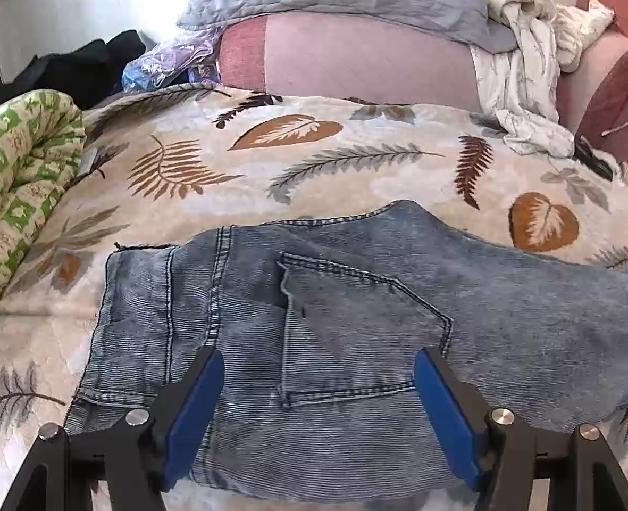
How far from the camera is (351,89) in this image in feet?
1.823

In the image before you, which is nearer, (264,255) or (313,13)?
(264,255)

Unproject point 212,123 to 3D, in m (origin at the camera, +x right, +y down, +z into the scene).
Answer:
(-0.169, -0.221, 0.497)

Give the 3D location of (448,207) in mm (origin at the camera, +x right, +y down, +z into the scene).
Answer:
(159, -58, 363)

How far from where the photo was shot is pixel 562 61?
19.73 inches

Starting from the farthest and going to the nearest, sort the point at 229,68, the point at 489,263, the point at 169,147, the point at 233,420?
1. the point at 229,68
2. the point at 169,147
3. the point at 489,263
4. the point at 233,420

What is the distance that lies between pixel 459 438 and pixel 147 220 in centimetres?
34.7

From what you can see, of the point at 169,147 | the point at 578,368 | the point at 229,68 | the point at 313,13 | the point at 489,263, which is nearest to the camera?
the point at 578,368

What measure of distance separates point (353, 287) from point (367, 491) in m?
0.146

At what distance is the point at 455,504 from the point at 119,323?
263 millimetres

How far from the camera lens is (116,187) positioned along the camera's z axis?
36.7 centimetres

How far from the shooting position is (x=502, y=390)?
0.596 ft

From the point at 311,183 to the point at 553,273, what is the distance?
29.3 cm

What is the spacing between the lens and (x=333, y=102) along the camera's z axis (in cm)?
55.0

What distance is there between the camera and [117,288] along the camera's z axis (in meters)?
0.223

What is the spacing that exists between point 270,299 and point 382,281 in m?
0.095

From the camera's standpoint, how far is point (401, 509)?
152 millimetres

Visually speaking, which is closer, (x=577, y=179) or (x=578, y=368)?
(x=578, y=368)

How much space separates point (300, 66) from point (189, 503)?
0.634 metres

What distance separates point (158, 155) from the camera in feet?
1.377

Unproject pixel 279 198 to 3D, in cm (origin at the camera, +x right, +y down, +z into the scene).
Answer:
(-3.8, -6.3, 35.6)

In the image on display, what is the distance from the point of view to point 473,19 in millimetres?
439

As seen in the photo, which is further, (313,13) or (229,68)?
(229,68)
